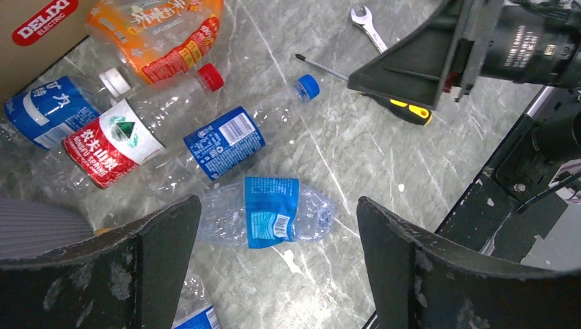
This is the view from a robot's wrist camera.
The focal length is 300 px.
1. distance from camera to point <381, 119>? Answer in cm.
About 41.0 cm.
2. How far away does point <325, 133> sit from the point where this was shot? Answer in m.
About 0.398 m.
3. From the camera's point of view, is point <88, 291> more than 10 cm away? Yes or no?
No.
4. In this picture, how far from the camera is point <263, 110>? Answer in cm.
About 38.3 cm.
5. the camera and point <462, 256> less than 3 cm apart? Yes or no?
No.
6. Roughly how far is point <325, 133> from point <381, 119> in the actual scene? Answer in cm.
About 8.4 cm.
